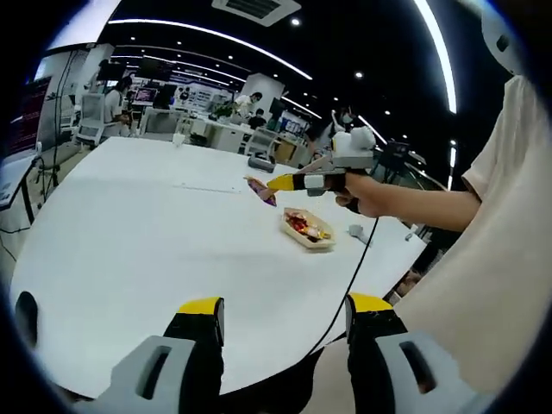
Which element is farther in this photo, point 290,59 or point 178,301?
point 290,59

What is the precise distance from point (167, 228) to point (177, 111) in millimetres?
1793

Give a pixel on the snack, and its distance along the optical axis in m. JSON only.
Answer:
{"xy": [259, 189], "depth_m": 0.327}

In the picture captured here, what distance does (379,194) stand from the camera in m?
0.270

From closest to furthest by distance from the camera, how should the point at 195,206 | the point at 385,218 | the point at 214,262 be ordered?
the point at 214,262 < the point at 195,206 < the point at 385,218

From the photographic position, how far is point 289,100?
5.105 meters

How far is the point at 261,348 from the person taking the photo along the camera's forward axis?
22.7 cm

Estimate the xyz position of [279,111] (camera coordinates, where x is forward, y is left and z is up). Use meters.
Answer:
(3.760, 0.048, 2.315)

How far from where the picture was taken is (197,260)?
33.1 centimetres

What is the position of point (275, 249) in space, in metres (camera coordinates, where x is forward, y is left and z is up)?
(0.472, 0.017, -0.098)

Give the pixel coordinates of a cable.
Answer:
[361,260]

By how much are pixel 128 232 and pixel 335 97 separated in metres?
5.983

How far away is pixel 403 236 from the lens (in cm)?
115.3

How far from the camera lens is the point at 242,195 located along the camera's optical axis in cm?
67.5

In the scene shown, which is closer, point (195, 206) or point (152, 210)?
point (152, 210)

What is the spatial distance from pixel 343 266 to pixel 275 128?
3.918 meters

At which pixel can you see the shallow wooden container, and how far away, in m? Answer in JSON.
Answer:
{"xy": [307, 228], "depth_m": 0.599}

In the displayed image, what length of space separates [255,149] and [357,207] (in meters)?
2.965

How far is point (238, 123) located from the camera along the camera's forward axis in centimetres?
359.4

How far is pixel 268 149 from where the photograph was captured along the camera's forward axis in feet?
10.410
